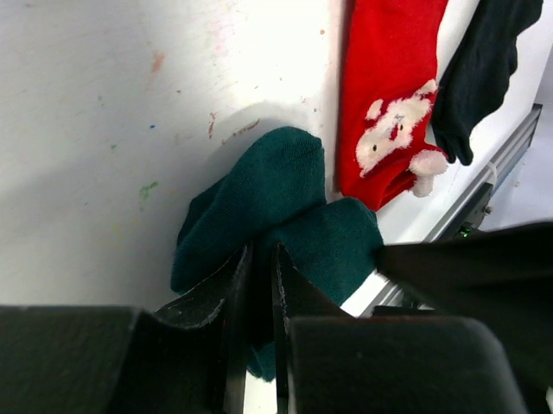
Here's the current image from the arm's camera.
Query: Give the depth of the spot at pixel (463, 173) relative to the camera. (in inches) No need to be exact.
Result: 14 in.
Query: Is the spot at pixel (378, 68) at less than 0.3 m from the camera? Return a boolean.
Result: True
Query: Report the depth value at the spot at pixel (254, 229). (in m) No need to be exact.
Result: 0.14 m.
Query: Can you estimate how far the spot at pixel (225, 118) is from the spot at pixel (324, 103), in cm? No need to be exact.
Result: 6 cm.
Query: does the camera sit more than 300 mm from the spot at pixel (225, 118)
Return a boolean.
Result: False
